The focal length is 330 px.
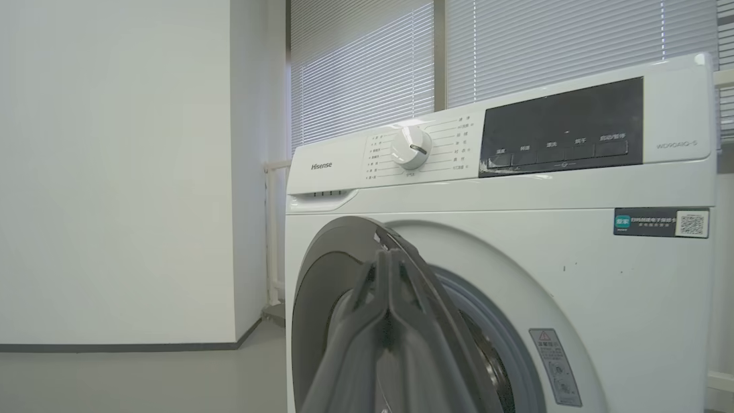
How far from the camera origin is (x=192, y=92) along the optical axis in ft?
4.604

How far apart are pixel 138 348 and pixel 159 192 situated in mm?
684

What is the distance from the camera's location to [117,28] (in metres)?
1.354

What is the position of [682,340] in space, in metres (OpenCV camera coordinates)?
(0.244, 0.104, 0.235)

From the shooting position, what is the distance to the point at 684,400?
0.234 metres

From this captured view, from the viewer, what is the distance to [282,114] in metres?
1.777

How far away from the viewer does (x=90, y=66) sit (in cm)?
134.3

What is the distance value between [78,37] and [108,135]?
42.5 cm

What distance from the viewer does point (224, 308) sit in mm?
1437

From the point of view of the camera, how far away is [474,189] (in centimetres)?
35.3

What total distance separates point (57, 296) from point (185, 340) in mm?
550

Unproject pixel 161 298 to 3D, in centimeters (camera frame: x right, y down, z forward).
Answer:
(-87.7, 39.6, 140.5)

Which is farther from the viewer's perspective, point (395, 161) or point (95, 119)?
point (95, 119)

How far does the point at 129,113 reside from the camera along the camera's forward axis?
1.373 meters

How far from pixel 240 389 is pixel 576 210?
130.5 centimetres

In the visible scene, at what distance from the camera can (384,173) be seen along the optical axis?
43.8 centimetres

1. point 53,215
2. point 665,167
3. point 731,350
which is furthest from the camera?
point 53,215

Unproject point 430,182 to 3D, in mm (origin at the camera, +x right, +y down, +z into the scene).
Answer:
(77, -29, 392)

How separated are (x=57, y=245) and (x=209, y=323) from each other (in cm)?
70.0

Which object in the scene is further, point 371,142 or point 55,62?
point 55,62

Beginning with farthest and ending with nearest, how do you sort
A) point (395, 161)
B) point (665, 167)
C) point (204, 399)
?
1. point (204, 399)
2. point (395, 161)
3. point (665, 167)

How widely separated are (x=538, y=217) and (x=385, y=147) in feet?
0.695

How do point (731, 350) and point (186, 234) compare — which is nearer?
point (731, 350)
